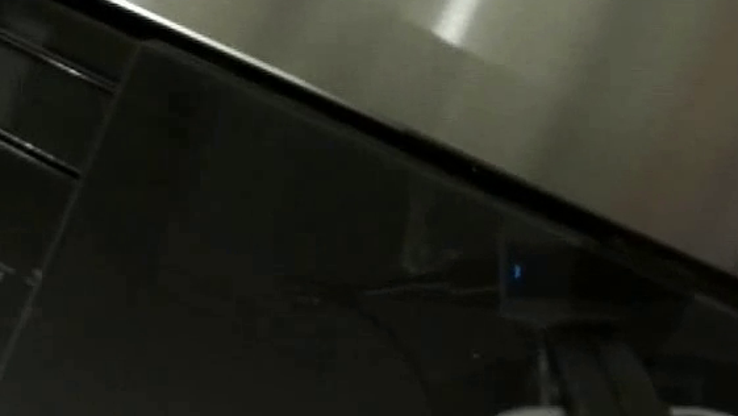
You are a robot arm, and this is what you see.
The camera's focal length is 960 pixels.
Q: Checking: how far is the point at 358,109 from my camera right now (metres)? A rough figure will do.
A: 0.25 metres
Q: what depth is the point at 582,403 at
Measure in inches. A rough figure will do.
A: 5 inches
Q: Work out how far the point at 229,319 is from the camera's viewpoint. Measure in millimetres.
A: 252 millimetres
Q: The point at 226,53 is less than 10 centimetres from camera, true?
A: no
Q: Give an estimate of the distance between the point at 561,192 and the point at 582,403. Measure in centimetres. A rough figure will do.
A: 10 centimetres
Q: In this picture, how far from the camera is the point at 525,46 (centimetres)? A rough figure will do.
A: 24 centimetres
